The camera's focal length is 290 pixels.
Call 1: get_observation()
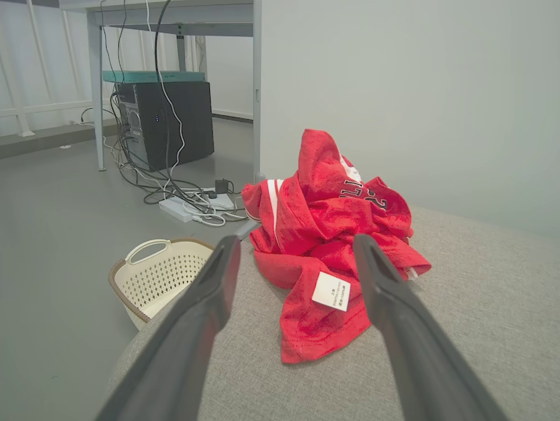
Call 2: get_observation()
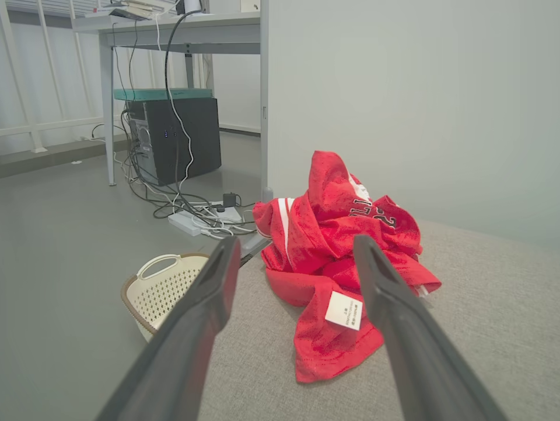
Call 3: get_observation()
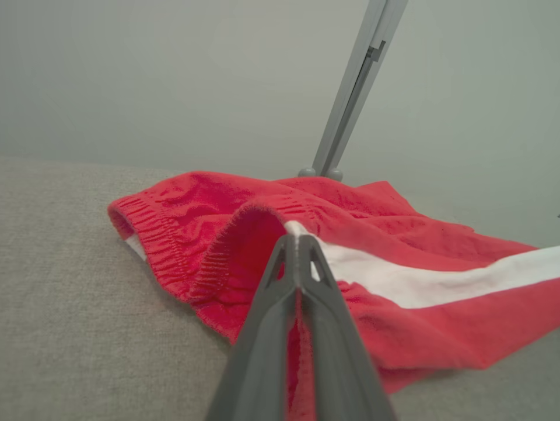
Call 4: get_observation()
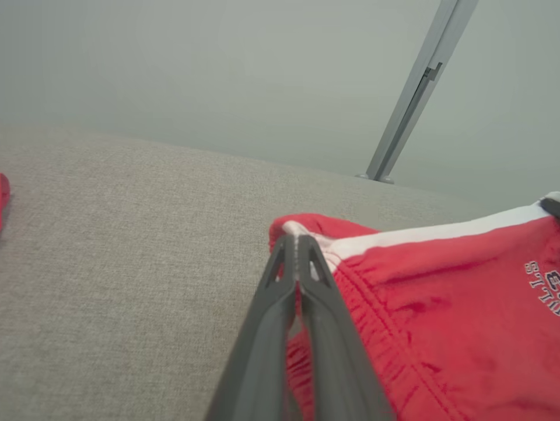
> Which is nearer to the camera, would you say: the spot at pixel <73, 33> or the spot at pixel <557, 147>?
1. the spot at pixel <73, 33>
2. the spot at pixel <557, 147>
1.
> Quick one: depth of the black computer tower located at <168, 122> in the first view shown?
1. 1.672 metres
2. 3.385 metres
1.
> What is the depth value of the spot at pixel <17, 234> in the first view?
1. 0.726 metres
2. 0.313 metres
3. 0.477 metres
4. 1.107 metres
4.
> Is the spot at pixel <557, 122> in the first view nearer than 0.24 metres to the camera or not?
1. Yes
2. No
2.
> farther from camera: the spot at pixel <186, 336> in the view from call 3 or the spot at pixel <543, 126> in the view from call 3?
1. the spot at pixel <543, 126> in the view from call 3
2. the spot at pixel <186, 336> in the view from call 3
1.
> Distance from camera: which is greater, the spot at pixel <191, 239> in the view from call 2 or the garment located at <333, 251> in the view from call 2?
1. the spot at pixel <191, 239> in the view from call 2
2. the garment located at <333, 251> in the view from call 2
1.
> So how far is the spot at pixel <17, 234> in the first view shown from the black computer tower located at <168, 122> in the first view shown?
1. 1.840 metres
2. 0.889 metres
2.
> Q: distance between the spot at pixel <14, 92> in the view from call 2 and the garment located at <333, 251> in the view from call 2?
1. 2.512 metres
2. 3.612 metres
1.
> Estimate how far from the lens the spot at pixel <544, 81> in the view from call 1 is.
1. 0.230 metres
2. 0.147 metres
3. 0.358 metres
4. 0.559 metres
4.
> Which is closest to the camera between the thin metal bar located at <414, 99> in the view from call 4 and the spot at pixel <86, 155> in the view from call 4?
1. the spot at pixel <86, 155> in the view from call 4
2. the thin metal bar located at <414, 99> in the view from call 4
1.
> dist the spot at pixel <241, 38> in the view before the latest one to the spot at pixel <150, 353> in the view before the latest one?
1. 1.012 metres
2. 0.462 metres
2.
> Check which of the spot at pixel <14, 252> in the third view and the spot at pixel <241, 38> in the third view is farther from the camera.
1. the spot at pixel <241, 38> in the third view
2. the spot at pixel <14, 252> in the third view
1.
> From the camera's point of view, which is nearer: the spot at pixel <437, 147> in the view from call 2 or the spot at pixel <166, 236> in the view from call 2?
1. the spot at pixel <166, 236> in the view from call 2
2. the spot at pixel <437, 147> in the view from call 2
2.
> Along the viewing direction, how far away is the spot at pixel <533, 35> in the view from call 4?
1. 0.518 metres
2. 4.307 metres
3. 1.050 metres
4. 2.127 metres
1.
